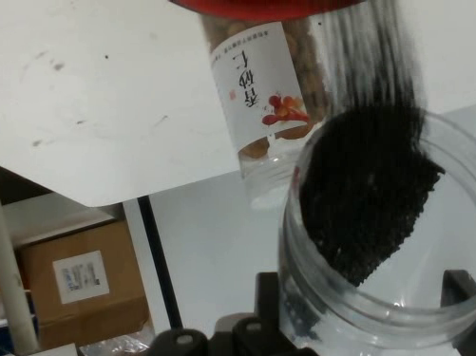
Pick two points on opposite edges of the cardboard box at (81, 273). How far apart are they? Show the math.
Real size ≈ 24.1 cm
Endpoints: (72, 235), (98, 340)
Size in pixels = √((98 − 72)² + (340 − 235)²) = 108 px
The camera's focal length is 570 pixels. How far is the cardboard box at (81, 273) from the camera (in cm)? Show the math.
Distance from the camera = focal length × real size ÷ size in pixels = 570 × 24.1 ÷ 108 = 127.2 cm
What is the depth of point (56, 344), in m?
1.273
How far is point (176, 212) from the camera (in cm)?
107.7
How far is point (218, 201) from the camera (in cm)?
106.7
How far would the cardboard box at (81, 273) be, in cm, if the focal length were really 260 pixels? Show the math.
Distance from the camera = focal length × real size ÷ size in pixels = 260 × 24.1 ÷ 108 = 58.0 cm
